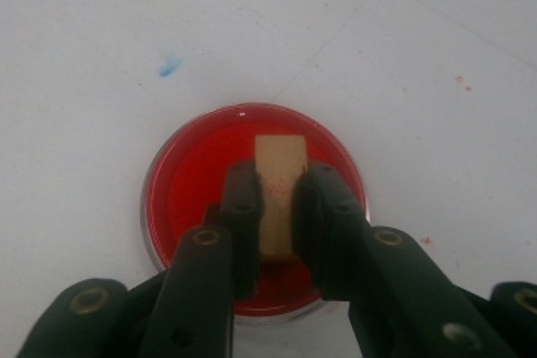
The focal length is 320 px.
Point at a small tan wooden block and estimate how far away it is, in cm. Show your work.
Pixel: (279, 149)
Endpoints: (281, 136), (281, 260)
Span in the image = 260 − 136 = 124 px
Real span ≈ 3.6 cm
Depth = focal length × real span ÷ span in the image = 320 × 3.6 ÷ 124 = 9.3 cm
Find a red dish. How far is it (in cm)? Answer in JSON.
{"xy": [211, 143], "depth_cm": 11.9}
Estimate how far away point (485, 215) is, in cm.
13.2
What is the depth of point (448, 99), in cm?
15.0
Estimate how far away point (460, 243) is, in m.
0.127
